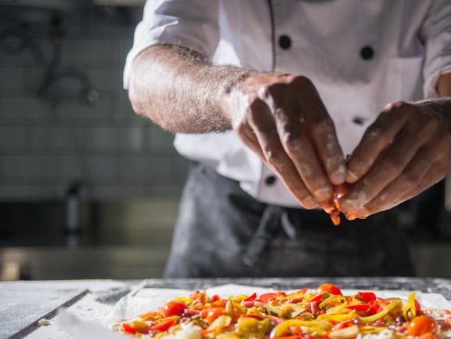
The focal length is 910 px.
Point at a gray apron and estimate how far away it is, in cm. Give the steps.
Pixel: (276, 238)
Edges: (177, 224), (407, 254)
Apparent size = sqrt((407 - 177)**2 + (254 - 224)**2) = 232 px
Actual size ~ 35.4 cm
Distance from the camera = focal length * actual size / apparent size = 910 * 35.4 / 232 = 138.9 cm
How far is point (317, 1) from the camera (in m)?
1.355
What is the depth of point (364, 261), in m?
1.391
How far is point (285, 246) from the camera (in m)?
1.367
